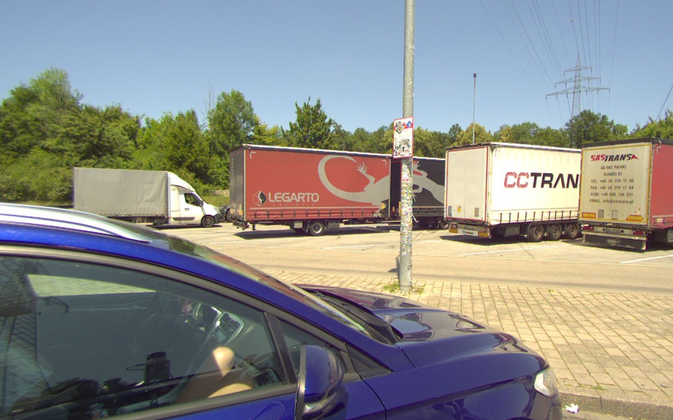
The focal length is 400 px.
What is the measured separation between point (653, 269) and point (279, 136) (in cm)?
3961

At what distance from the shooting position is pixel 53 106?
144 ft

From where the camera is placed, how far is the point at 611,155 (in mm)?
14747

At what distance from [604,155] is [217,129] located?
35.3 meters

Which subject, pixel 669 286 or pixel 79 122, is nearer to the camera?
pixel 669 286

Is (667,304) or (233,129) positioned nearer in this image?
(667,304)

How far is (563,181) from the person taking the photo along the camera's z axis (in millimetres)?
17880

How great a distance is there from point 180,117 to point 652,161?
3661cm

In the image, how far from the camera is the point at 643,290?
6337 mm

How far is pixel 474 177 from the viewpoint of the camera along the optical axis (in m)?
16.0

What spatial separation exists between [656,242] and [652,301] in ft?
43.8

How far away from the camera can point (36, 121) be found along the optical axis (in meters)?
43.7

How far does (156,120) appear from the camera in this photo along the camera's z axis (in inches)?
1815

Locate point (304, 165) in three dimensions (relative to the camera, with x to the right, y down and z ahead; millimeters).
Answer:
(-1513, -2012, 18793)

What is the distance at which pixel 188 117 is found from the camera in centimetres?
4545

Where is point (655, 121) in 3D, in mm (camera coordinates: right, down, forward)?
(31564, -8426, 38117)

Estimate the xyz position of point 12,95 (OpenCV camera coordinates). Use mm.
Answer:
(-34604, -11769, 44328)

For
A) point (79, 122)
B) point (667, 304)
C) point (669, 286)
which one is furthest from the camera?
point (79, 122)

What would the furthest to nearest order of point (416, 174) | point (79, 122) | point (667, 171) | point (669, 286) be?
point (79, 122)
point (416, 174)
point (667, 171)
point (669, 286)

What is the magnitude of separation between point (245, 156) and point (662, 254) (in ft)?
52.7

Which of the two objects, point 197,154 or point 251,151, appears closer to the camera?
point 251,151

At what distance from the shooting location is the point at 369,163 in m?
20.5

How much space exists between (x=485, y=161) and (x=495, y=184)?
1.00 meters
